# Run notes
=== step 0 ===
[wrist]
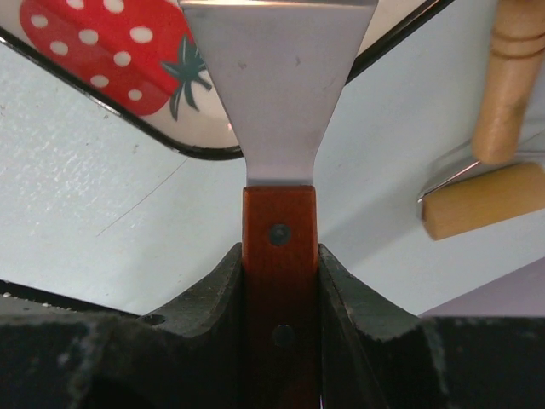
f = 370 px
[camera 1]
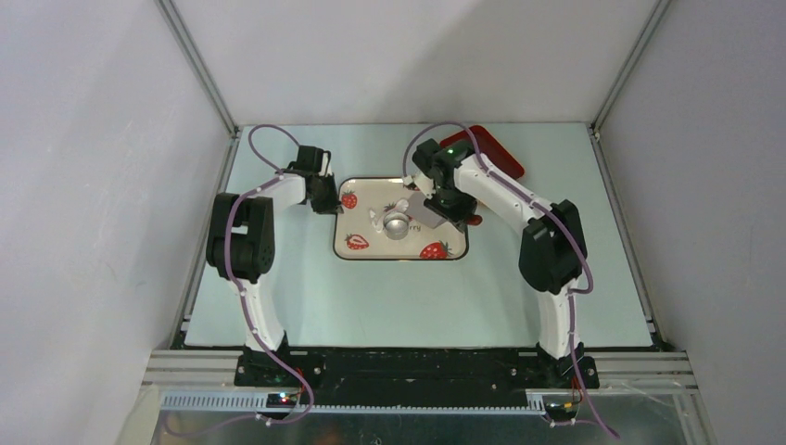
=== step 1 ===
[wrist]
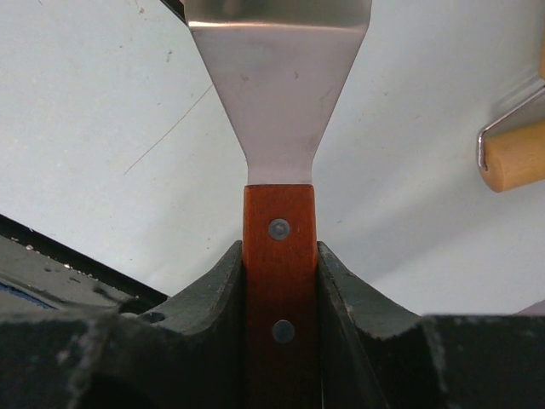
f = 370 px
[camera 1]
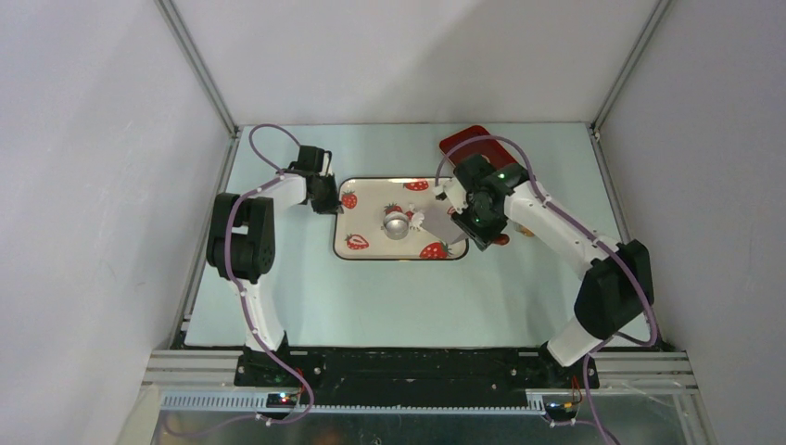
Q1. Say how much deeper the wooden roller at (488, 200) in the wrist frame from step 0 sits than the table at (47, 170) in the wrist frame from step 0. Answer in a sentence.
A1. The wooden roller at (488, 200) in the wrist frame from step 0 is farther by 5.1 cm.

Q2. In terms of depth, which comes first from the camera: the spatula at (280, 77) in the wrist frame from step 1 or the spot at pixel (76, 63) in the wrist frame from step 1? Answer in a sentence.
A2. That's the spatula at (280, 77) in the wrist frame from step 1.

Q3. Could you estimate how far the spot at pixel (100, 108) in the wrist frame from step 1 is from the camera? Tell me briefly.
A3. 23.6 cm.

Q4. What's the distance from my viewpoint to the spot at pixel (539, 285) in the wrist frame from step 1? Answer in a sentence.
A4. It's 38.7 cm away.

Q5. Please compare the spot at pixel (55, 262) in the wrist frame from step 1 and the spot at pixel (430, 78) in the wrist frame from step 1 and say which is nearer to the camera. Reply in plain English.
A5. Should be the spot at pixel (430, 78) in the wrist frame from step 1.

